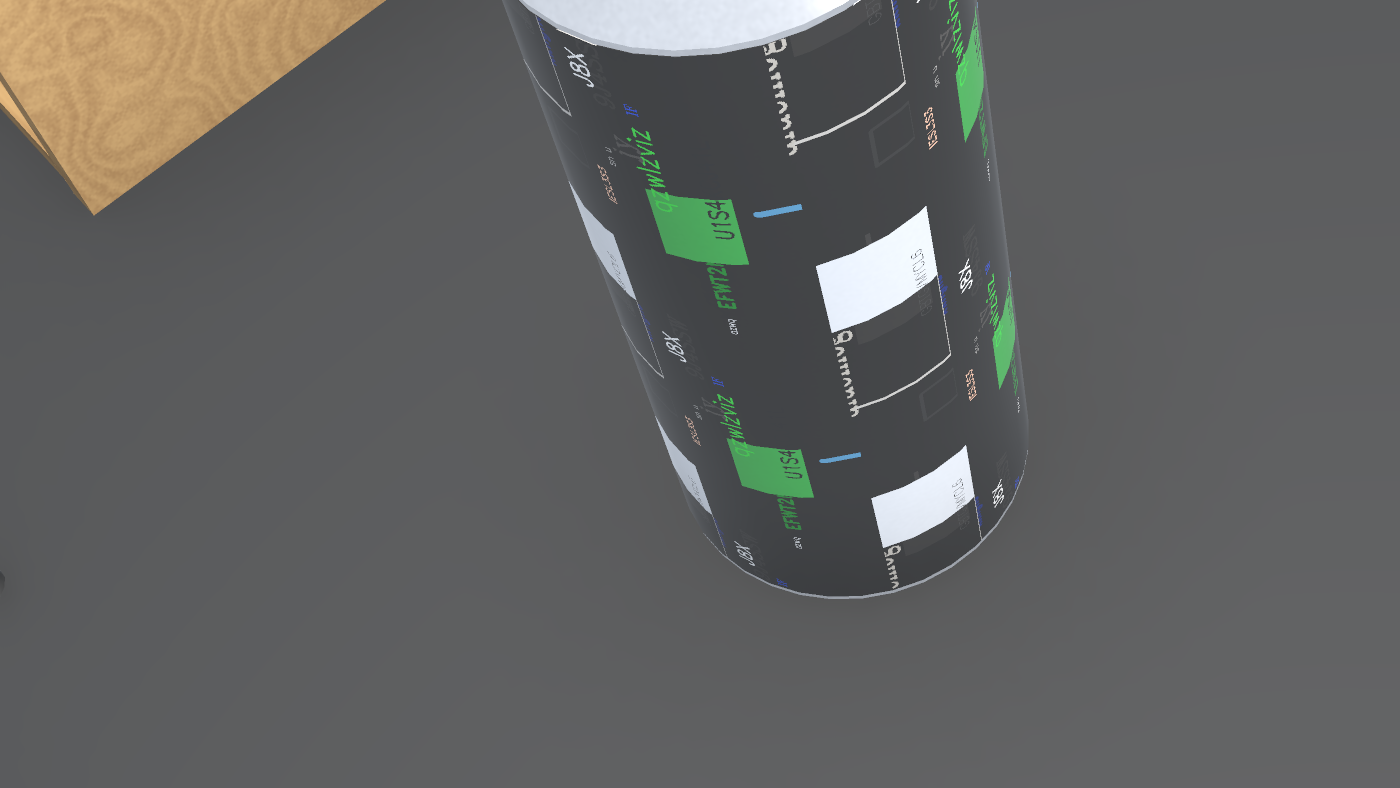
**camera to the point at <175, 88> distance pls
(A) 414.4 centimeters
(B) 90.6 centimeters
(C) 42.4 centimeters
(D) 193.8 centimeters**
(C) 42.4 centimeters

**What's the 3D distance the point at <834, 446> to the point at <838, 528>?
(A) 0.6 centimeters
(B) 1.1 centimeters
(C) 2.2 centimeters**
(C) 2.2 centimeters

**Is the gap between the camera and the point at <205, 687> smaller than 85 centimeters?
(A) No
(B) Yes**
(B) Yes

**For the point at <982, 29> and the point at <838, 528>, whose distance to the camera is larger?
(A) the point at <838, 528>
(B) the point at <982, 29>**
(B) the point at <982, 29>

